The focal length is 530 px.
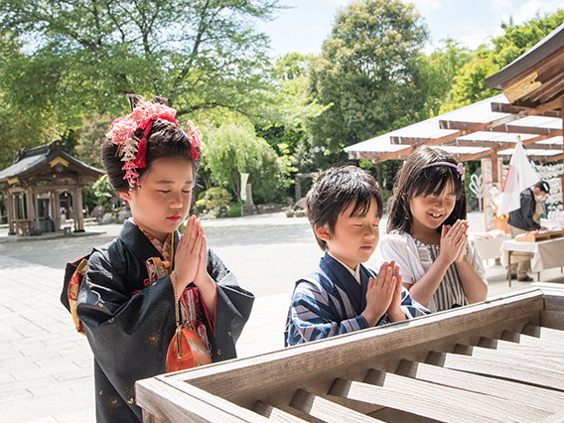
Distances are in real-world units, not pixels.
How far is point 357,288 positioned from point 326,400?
0.78m

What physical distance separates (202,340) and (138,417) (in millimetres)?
273

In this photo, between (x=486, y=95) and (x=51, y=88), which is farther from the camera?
(x=486, y=95)

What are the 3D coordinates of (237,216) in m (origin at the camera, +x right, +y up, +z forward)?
(-2.45, -0.31, 29.33)

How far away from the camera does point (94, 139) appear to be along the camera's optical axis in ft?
99.7

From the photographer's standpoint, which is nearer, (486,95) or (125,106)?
(125,106)

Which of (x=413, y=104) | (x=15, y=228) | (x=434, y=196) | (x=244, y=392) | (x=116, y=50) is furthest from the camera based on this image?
(x=413, y=104)

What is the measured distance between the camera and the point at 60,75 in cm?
1518

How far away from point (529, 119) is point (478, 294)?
861 cm

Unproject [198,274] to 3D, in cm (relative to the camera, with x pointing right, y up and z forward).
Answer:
(-24, -18, 148)

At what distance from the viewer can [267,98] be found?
16.6 m

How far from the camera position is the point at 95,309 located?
1362mm

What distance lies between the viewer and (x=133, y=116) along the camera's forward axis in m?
1.60

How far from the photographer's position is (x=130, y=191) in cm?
162

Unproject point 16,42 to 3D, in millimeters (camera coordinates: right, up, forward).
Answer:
(-7842, 4992, 15558)

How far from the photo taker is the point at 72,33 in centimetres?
1513

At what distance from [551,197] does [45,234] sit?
707 inches

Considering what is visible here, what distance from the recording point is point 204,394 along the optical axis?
77cm

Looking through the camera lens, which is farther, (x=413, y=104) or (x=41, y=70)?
(x=413, y=104)

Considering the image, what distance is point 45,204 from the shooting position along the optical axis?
31.2 metres

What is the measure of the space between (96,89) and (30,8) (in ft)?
8.97

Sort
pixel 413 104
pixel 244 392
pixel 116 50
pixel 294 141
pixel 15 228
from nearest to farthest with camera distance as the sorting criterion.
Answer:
pixel 244 392 → pixel 116 50 → pixel 15 228 → pixel 413 104 → pixel 294 141

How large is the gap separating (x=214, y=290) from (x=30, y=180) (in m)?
20.3
